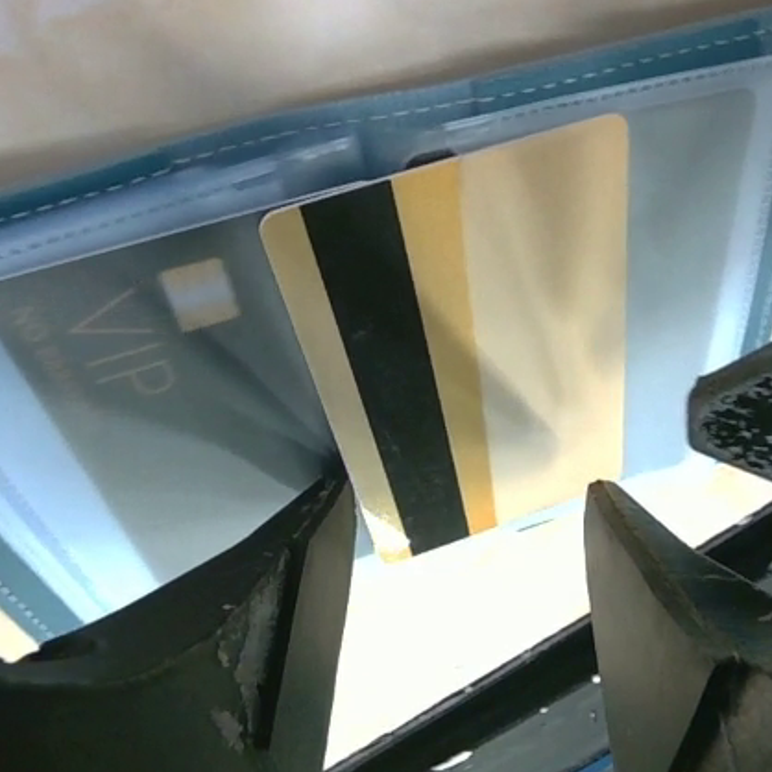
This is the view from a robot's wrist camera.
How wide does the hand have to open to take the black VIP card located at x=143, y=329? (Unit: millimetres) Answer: 38 mm.
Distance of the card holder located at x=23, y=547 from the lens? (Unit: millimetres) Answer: 134 mm.
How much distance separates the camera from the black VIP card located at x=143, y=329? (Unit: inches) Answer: 4.5 in.
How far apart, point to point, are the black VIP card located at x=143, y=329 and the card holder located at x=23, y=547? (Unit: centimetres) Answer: 5.0 cm.
